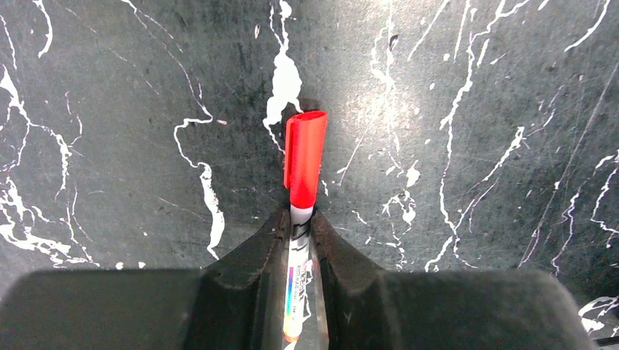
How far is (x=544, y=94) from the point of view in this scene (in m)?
0.12

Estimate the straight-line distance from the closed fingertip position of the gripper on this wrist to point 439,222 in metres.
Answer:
0.07

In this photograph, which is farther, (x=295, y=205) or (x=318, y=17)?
(x=295, y=205)

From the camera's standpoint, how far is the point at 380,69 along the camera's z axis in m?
0.12

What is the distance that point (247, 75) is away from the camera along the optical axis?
0.380ft

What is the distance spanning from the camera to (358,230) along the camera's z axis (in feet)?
0.51

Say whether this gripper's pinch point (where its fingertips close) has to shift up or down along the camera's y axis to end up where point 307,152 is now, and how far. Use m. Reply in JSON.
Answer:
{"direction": "up", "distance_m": 0.027}

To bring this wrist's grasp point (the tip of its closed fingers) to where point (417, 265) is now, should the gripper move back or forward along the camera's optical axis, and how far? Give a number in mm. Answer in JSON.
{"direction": "forward", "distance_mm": 20}

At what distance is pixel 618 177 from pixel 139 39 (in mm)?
210

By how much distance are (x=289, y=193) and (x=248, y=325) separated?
0.09 metres

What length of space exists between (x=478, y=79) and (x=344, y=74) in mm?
51

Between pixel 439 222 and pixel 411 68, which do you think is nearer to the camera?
pixel 411 68

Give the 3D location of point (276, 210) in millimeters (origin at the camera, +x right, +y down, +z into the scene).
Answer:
(-13, 15, 145)

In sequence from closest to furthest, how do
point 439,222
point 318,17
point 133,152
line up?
point 318,17
point 133,152
point 439,222

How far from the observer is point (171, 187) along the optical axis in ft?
0.46

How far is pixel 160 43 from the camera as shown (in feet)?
0.36

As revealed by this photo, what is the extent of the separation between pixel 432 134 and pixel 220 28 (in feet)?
0.30

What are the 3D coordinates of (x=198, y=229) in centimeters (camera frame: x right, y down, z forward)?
(-5.1, 2.5, 15.2)

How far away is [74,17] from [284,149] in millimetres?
85

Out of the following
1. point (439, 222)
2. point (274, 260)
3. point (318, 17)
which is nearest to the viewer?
point (274, 260)

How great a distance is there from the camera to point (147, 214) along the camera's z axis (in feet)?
0.48

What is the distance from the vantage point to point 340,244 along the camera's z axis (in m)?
0.10

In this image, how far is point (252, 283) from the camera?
0.198ft

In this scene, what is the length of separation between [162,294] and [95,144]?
0.12m

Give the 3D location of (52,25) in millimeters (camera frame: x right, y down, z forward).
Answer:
(-85, -52, 105)

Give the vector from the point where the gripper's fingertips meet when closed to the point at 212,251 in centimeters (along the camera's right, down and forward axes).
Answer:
(-4.4, 1.9, 1.1)

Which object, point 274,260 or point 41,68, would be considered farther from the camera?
point 41,68
